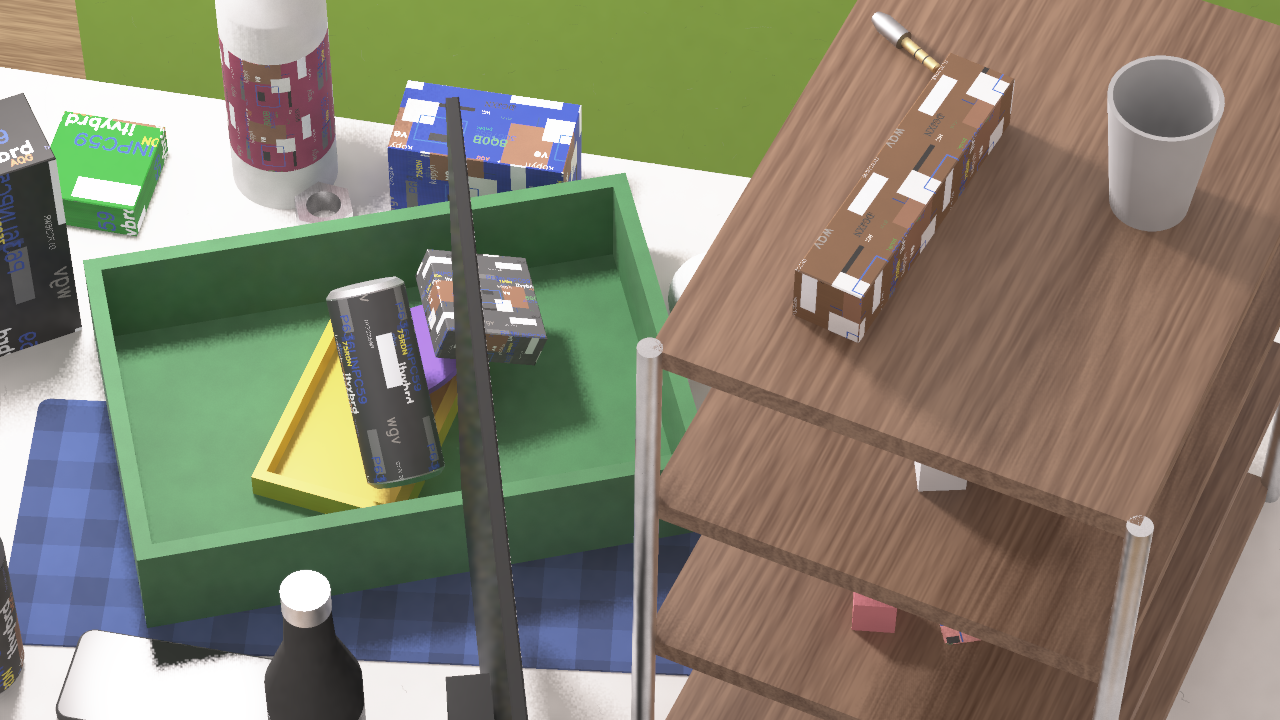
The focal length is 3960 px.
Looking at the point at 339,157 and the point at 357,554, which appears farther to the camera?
the point at 339,157

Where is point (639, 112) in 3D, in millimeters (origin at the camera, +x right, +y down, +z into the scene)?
(0, -195, 3125)

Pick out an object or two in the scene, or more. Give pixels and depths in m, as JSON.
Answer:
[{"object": "cup", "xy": [1159, 138], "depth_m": 2.189}]

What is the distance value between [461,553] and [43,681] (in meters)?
0.28

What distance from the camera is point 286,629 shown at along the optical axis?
236.1cm

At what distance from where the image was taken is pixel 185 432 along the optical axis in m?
2.71

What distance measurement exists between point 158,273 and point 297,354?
0.369 feet

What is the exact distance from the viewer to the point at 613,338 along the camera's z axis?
2.76m

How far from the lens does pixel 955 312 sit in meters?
2.22

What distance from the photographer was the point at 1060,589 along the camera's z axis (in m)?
2.27

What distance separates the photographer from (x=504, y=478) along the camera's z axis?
268.3cm

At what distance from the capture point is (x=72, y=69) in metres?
4.15

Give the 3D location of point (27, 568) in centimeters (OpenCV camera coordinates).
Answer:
(-40.7, 13.9, 263.5)

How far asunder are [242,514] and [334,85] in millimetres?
601

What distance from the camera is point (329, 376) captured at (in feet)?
8.97

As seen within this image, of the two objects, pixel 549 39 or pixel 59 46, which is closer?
pixel 549 39

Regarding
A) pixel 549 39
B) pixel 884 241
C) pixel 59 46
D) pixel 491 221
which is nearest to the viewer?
pixel 884 241

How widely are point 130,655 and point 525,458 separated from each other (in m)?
0.30
